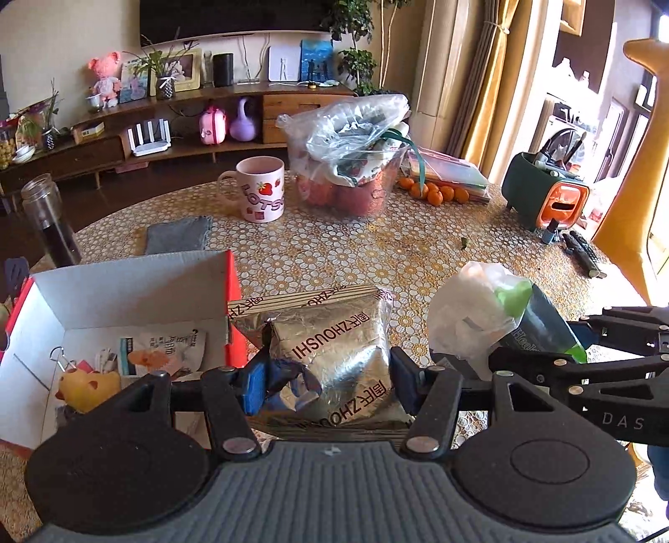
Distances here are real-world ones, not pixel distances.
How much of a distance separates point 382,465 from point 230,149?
71.16 inches

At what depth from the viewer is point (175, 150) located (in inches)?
61.62

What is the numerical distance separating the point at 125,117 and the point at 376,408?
2.03m

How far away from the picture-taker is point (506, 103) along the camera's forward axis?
1.36 meters

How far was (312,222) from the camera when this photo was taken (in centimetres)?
53.6

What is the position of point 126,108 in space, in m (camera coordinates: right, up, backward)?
(-1.168, 0.968, -1.305)

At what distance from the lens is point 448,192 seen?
631mm

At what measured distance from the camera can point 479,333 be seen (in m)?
0.16

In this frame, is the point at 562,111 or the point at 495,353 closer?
the point at 495,353

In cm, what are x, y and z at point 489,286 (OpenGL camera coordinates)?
(9.5, -0.5, -17.1)

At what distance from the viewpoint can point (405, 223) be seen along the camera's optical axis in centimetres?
56.1

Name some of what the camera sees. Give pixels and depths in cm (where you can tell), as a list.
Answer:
- round table (335, 250): 48.7 cm
- crinkled silver foil bag (335, 347): 12.4 cm
- open red cardboard box (126, 300): 31.4 cm
- clear tub (347, 166)
- pink strawberry mug (261, 194): 48.5 cm

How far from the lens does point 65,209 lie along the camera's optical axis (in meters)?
1.35

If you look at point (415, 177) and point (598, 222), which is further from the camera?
point (598, 222)

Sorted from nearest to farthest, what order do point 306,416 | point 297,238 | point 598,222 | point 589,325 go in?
point 306,416, point 589,325, point 297,238, point 598,222

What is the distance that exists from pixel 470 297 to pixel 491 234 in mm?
471

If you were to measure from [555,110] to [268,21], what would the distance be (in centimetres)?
178.9

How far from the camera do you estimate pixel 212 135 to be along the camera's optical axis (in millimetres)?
1523
